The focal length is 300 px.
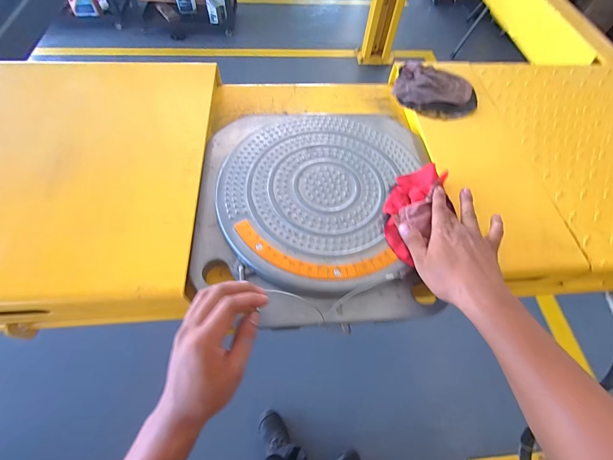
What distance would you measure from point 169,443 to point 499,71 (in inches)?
33.57

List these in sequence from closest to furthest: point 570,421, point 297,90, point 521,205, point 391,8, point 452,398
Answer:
point 570,421 < point 521,205 < point 297,90 < point 452,398 < point 391,8

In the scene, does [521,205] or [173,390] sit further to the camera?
[521,205]

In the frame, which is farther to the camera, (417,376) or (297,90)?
(417,376)

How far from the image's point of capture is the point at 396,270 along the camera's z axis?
391 millimetres

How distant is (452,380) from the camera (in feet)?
4.230

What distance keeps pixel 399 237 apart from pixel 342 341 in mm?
1043

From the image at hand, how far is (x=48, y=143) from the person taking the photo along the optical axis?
1.560 feet

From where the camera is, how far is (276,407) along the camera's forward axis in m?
1.257

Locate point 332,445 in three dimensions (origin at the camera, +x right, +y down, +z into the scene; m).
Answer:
(0.109, 0.890, 1.220)

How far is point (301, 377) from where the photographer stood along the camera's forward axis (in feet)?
4.272

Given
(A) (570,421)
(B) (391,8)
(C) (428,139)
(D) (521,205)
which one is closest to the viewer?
(A) (570,421)

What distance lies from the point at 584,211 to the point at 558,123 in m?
0.196

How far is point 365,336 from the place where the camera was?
52.44 inches

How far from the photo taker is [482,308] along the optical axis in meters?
0.323

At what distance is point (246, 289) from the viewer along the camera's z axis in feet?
1.073

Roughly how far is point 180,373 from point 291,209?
9.78 inches

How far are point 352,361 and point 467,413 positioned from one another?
0.526 meters

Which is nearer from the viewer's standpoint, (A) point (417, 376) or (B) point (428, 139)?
(B) point (428, 139)

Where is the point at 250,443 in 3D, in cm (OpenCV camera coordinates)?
(-22.6, 86.5, 119.7)

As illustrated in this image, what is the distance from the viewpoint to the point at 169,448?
0.274 m

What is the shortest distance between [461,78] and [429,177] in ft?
1.068

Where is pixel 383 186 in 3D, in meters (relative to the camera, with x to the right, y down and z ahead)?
(0.121, -0.069, 0.466)
